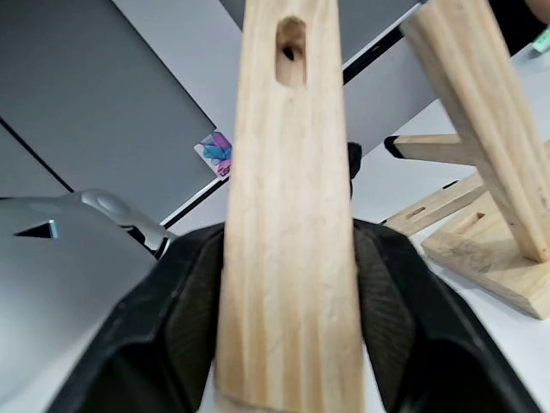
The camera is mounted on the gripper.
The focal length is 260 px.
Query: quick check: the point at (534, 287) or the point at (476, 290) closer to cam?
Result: The point at (534, 287).
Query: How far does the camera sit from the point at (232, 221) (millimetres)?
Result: Approx. 81 mm.
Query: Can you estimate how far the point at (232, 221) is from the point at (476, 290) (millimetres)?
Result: Approx. 280 mm.
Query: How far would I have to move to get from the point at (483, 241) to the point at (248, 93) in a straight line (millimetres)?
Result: Approx. 281 mm.
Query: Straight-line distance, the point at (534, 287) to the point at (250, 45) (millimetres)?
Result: Approx. 253 mm.
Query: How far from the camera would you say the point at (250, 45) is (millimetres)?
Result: Approx. 94 mm.
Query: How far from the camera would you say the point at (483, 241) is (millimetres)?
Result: Approx. 257 mm.
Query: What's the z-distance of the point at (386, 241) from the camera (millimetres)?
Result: Approx. 67 mm.
